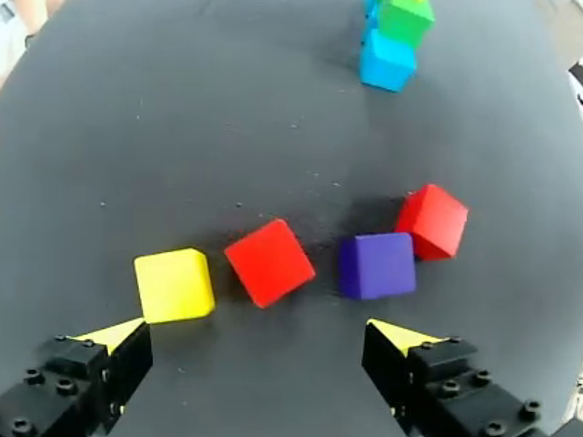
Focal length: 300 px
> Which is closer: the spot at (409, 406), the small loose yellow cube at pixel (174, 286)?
spot at (409, 406)
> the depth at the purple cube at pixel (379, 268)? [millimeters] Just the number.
134
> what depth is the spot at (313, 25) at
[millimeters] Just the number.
198
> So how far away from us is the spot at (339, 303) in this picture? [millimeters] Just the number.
159
